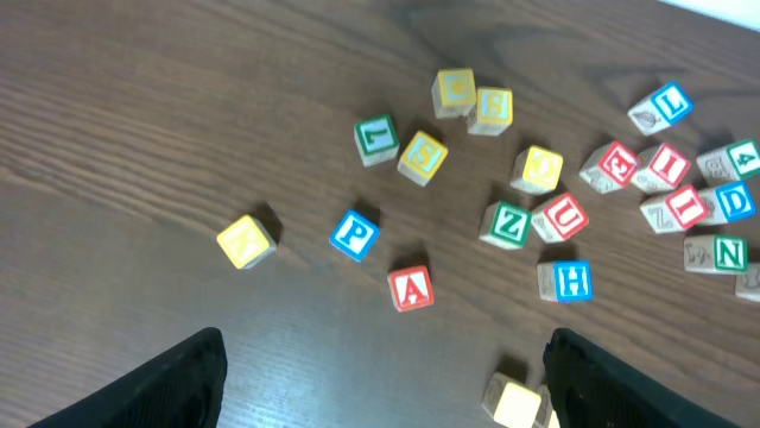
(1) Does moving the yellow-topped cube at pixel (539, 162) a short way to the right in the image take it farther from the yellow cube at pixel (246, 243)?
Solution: yes
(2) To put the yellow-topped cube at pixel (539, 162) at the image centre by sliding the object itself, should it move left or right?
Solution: left
